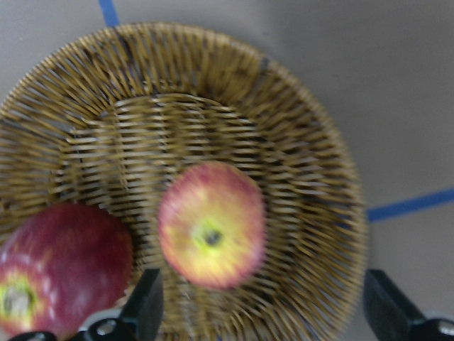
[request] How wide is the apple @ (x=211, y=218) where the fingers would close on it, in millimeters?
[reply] 59 mm
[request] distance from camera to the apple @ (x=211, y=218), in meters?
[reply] 0.165 m
